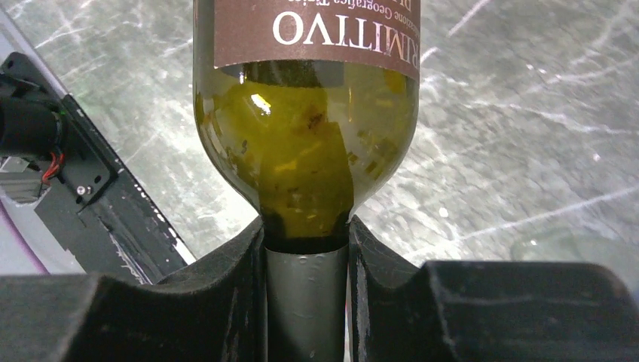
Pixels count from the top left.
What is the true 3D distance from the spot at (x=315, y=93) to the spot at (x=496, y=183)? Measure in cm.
25.8
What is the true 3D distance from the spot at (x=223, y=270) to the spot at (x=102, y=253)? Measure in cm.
37.1
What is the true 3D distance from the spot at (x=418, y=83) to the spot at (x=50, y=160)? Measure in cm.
43.8
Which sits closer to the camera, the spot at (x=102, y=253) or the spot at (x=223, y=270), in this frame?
spot at (x=223, y=270)
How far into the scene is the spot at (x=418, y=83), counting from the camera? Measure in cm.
10.0
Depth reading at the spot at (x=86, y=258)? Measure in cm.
37.3
